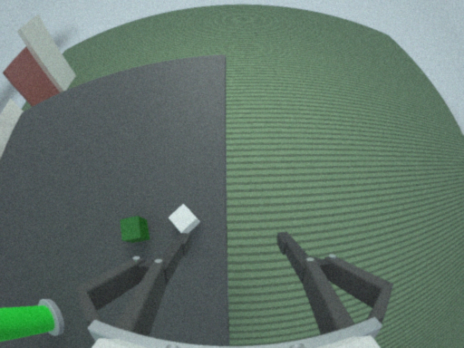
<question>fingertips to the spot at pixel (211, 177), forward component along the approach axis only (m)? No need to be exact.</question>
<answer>About 0.18 m.</answer>
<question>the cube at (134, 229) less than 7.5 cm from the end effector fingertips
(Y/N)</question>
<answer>N.</answer>
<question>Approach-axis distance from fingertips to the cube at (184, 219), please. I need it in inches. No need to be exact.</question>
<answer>About 4 in.</answer>
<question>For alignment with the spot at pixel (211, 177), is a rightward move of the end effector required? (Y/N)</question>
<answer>N.</answer>
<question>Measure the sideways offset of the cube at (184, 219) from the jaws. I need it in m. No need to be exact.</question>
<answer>0.07 m left.</answer>
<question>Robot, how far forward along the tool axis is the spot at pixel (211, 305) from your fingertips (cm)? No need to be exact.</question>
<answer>About 8 cm.</answer>
